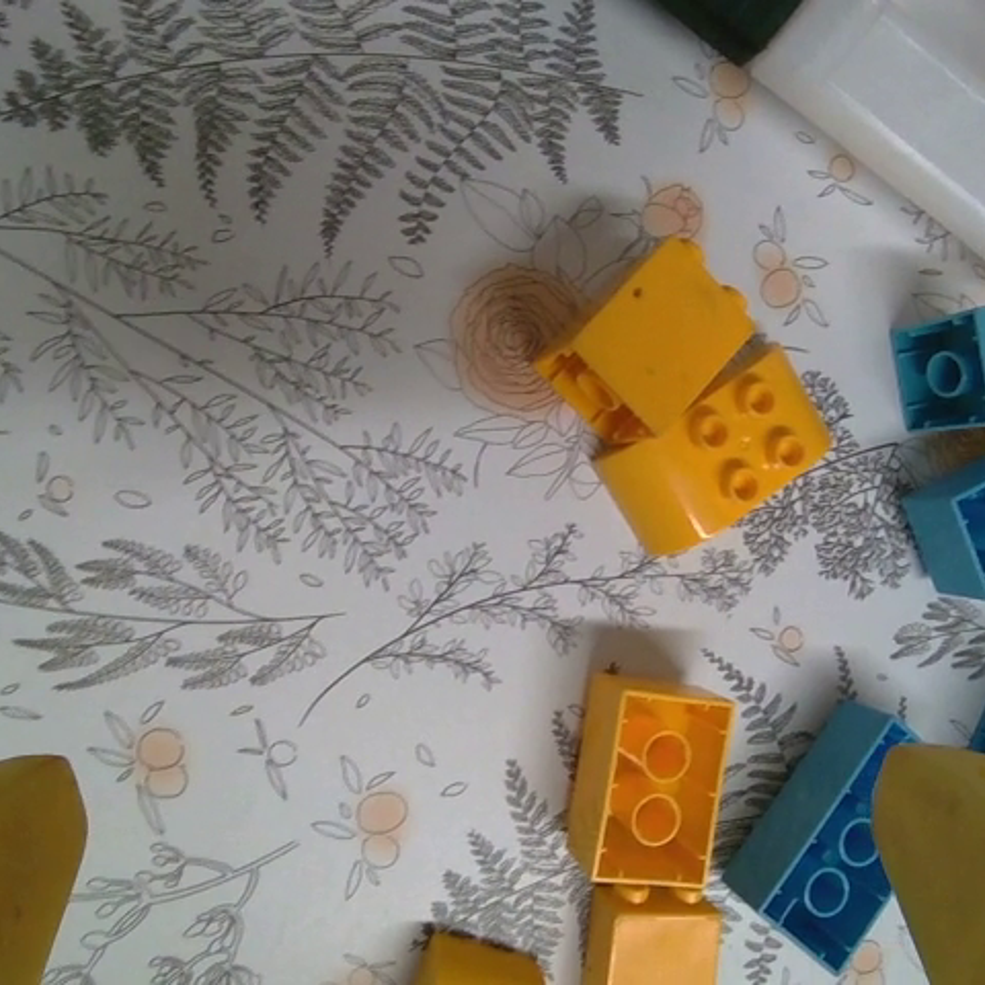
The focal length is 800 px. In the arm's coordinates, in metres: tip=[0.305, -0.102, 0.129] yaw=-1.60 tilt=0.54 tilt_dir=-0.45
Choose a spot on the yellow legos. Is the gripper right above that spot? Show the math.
Yellow legos: pixel (682, 390)
Going straight down, the gripper lands at: (368, 645)
Offset right in the image ~ 0.072 m
Offset up in the image ~ 0.062 m
Image right, in the arm's axes = (cos(yaw), sin(yaw)) = (cos(-1.60), sin(-1.60)) = (-0.029, -1.000)
Image up, in the arm's axes = (-sin(yaw), cos(yaw)) = (1.000, -0.029)
Move = offset right * image right + offset up * image up = 0.072 * (-0.029, -1.000) + 0.062 * (1.000, -0.029) = (0.060, -0.074) m
Target = tip + move = (0.305, -0.102) + (0.060, -0.074) = (0.365, -0.176) m
Length of the move = sqrt(0.060**2 + (-0.074)**2) = 0.095 m
Lined up (within 0.02 m)? 0.095 >= 0.02, so no
